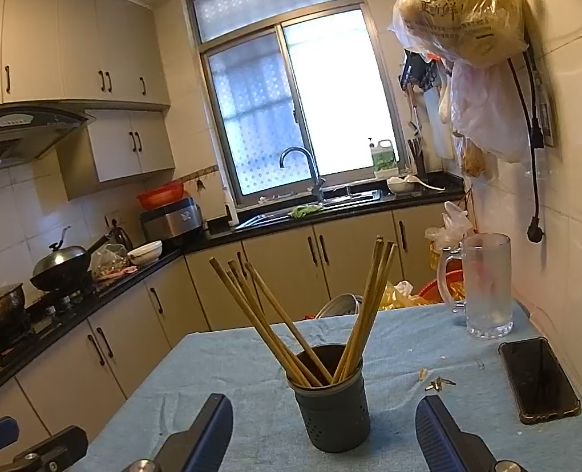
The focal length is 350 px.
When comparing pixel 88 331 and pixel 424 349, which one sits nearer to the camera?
pixel 424 349

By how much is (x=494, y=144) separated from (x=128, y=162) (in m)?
1.860

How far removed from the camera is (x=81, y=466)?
0.373m

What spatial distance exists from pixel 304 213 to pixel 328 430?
1368mm

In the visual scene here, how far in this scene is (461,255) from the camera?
48.1 centimetres

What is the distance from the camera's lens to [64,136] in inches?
56.07

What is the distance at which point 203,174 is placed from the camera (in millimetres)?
2294

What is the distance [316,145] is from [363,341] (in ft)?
6.581

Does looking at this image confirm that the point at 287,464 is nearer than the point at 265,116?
Yes

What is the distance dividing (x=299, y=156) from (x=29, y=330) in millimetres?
1809

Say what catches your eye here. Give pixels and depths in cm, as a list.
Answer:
- dark cup [336,410]: 31.8 cm

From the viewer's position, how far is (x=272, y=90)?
7.279 ft

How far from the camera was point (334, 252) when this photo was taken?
5.349 feet

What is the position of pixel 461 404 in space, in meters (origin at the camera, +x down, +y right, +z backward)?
(0.195, 0.204, -0.348)

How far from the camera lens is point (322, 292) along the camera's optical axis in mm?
1692

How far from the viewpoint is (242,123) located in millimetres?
2318

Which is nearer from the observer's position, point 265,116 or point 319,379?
point 319,379

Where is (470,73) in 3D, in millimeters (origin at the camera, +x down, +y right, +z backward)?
(-376, 369, -635)
